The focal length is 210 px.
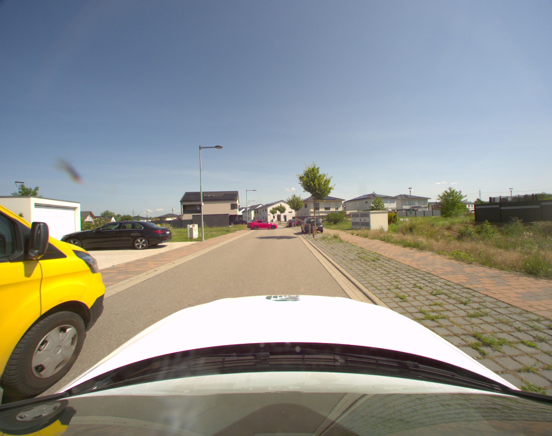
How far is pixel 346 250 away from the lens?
8.77 meters

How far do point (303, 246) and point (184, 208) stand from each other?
49.1 meters

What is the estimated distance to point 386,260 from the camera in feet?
21.3

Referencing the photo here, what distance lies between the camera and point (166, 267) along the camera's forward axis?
6603mm

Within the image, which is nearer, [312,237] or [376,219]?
[312,237]

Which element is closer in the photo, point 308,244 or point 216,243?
point 308,244

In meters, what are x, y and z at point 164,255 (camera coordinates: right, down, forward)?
(-4.91, 1.62, 8.79)

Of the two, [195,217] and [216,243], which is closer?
[216,243]

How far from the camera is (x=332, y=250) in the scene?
9.07m

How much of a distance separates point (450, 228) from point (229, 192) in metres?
47.9

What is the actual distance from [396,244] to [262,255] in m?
6.09

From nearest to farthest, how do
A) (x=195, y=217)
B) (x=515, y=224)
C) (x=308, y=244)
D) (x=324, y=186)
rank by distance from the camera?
(x=308, y=244), (x=324, y=186), (x=515, y=224), (x=195, y=217)

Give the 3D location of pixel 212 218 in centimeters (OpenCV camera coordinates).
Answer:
(-1585, 50, 4877)

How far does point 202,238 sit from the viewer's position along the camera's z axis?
45.9 feet

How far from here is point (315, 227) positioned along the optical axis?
627 inches

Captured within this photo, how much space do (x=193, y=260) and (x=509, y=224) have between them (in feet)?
83.9

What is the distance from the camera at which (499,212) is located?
19.5 m

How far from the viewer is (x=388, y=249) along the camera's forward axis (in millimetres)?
8347

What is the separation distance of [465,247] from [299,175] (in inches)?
425

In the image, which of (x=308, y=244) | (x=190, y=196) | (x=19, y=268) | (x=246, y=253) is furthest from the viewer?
(x=190, y=196)

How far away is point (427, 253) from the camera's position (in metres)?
7.00

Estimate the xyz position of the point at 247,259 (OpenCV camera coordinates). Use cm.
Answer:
(-118, 155, 760)

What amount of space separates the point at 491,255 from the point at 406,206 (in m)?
67.3
